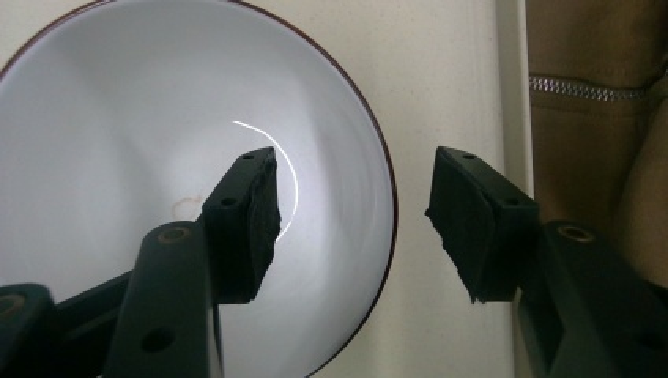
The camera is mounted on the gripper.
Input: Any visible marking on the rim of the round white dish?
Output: Yes, a thin dark brown line runs around the rim.
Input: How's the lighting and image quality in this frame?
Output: The light is a bit dim and the image is slightly soft, but the scene is still readable.
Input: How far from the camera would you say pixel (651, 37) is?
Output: ~0.158 meters
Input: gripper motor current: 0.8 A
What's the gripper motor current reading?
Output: 0.8 A
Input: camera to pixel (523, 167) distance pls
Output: ~0.151 meters
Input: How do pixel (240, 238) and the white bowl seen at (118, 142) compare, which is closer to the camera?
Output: pixel (240, 238)
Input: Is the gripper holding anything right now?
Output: No, the jaws are open with nothing gripped between them.
